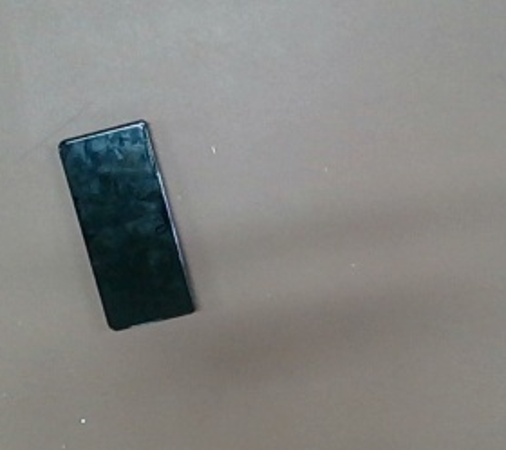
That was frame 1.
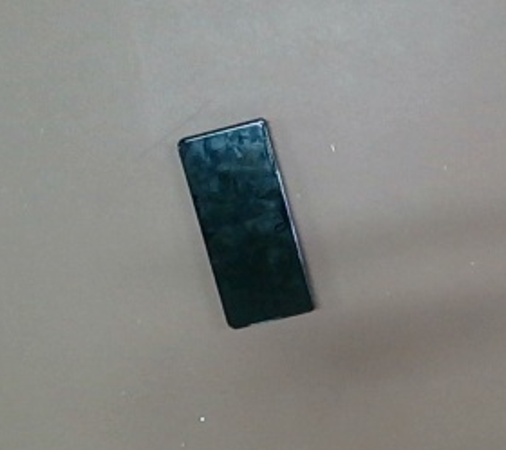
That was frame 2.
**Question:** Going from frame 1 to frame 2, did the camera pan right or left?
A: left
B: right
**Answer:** A: left

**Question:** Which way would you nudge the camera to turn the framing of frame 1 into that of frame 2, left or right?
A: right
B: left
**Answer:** B: left

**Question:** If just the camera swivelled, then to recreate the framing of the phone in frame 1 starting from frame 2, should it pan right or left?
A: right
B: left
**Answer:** A: right

